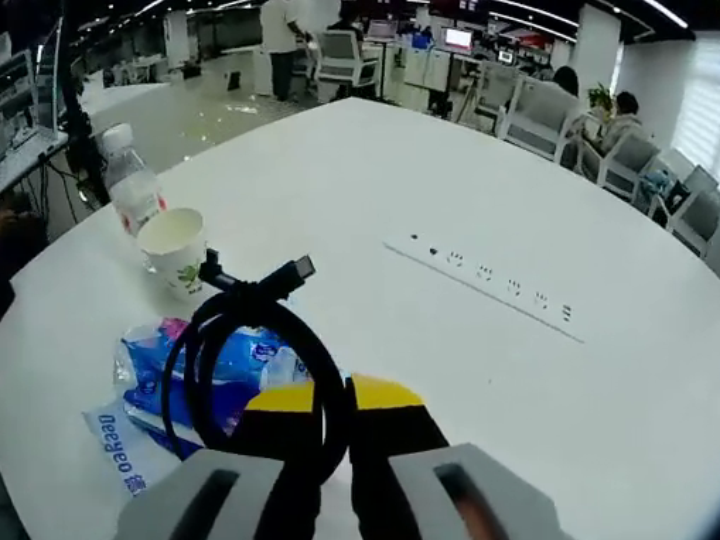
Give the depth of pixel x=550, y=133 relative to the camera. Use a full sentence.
The scene depth at pixel x=550, y=133 is 161 centimetres.

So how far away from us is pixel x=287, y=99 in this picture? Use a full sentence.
As far as I can tell, pixel x=287, y=99 is 319 centimetres from the camera.

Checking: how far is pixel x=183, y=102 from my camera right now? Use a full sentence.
Pixel x=183, y=102 appears at a camera distance of 343 centimetres.

